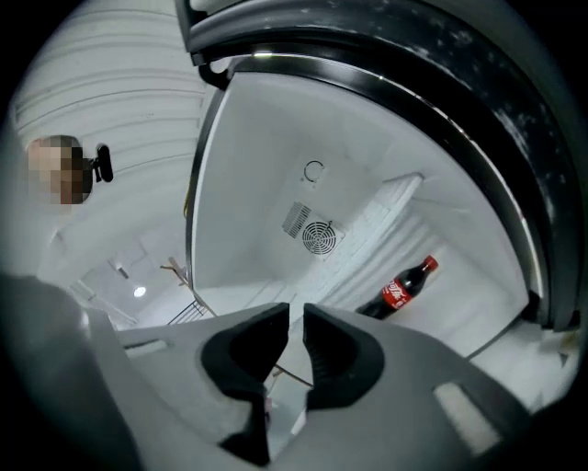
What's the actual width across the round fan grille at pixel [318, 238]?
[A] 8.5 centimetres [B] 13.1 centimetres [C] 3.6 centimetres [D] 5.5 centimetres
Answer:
[A]
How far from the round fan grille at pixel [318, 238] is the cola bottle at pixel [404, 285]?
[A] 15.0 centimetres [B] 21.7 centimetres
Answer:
[B]
